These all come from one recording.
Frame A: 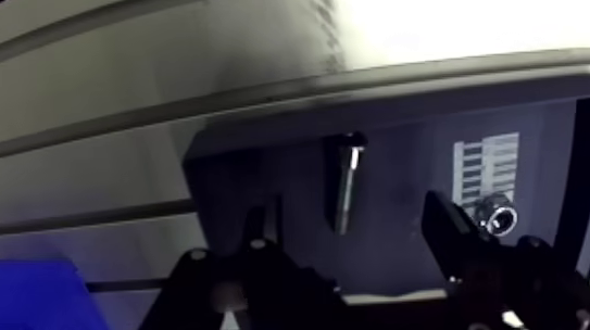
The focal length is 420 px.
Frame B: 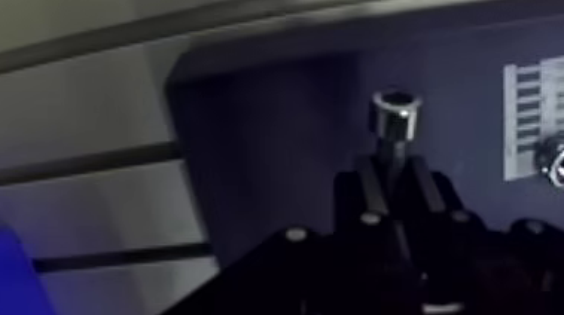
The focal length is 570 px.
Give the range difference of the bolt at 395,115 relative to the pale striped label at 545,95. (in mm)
-44 mm
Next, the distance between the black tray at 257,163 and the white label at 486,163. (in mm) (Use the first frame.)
110 mm
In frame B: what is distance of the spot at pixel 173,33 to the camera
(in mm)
202 mm
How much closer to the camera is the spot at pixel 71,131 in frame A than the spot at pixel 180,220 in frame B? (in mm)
51 mm
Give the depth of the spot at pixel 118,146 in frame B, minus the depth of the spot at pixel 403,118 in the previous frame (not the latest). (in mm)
67 mm
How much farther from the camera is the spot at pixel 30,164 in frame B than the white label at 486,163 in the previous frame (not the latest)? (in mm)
41 mm
